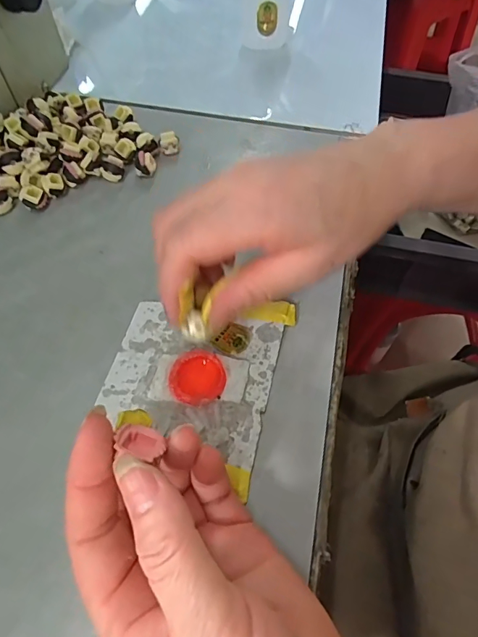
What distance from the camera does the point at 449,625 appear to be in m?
0.230

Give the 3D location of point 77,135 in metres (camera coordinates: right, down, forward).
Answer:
(-0.121, -0.137, 0.317)

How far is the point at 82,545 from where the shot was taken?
0.495 feet

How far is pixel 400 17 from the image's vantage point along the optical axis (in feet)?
3.873

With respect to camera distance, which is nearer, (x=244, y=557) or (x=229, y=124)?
(x=244, y=557)

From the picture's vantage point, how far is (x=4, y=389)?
0.233 meters

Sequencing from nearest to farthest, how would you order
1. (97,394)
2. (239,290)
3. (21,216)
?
1. (239,290)
2. (97,394)
3. (21,216)

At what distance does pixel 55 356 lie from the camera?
245mm

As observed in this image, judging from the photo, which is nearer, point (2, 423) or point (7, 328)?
point (2, 423)

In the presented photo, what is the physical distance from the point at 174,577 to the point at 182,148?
0.292m

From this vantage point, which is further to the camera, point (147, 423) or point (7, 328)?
point (7, 328)

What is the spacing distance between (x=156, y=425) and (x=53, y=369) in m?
0.070

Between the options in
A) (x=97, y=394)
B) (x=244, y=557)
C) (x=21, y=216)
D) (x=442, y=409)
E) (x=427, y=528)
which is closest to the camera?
(x=244, y=557)

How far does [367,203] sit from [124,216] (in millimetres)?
175

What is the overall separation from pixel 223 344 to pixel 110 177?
0.161 metres

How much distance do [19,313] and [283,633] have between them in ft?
0.719

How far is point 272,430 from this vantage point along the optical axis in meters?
0.223

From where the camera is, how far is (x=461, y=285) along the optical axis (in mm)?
609

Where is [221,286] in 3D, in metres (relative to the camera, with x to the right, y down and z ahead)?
(-0.008, -0.016, 0.204)

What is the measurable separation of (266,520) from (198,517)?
0.039m

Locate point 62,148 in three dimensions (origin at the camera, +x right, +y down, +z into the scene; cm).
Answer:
(-12.5, -12.0, 30.1)

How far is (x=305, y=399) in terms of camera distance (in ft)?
0.771

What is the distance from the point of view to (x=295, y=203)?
0.181 meters
